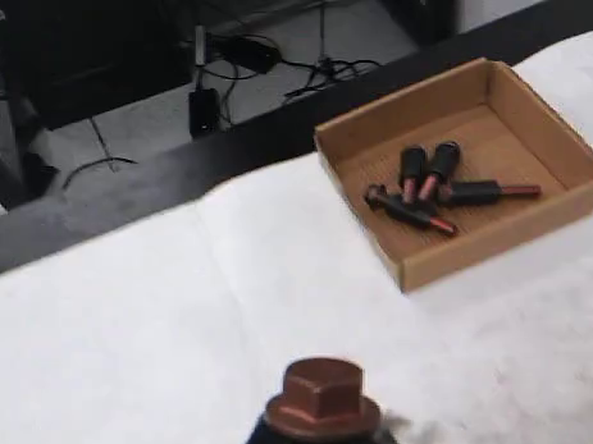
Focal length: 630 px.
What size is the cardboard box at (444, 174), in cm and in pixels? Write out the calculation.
Actual size ≈ 16.3 cm
Opposite edges: (355, 212), (564, 123)
Size in the image = sqrt((564 - 355)^2 + (212 - 123)^2) = 227 px
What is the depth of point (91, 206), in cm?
53.8
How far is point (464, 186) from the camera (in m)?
0.47
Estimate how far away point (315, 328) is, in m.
0.44
